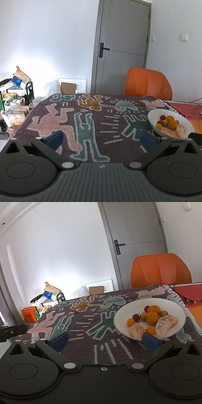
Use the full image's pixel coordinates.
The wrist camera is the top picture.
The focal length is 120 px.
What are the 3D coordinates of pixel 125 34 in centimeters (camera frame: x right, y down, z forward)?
(37.6, -104.8, 157.4)

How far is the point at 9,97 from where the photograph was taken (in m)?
1.416

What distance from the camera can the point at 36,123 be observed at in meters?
0.348

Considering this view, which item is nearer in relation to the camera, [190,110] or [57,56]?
[190,110]

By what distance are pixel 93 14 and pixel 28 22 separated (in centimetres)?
107.3

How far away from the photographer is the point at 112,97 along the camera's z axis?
62.2cm

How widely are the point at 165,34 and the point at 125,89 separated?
1.113 m

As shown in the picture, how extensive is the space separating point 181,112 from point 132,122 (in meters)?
0.383

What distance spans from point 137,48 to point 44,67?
1.521 m

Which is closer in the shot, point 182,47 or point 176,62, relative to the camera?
point 182,47

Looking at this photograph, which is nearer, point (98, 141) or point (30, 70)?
point (98, 141)

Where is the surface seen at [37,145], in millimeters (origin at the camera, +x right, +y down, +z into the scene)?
(-49, 34, 74)

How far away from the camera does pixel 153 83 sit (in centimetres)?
93.6

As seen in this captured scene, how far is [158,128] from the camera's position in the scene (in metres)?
0.366

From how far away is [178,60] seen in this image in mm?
1046

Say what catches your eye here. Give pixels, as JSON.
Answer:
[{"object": "white round plate", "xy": [152, 122]}]

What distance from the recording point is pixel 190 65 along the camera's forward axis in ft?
2.826

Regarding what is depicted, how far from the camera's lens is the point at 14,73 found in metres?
1.471
